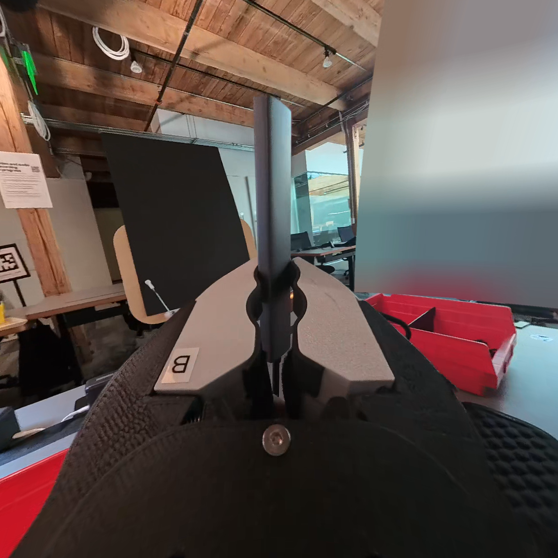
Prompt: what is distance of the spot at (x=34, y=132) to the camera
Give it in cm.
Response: 357 centimeters

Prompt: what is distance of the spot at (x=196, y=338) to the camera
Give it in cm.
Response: 8 centimeters

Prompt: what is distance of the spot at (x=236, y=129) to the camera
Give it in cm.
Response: 498 centimeters

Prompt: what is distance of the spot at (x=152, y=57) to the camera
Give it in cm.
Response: 301 centimeters

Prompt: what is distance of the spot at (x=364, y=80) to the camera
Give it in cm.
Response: 402 centimeters

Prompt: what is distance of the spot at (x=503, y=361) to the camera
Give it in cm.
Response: 40 centimeters

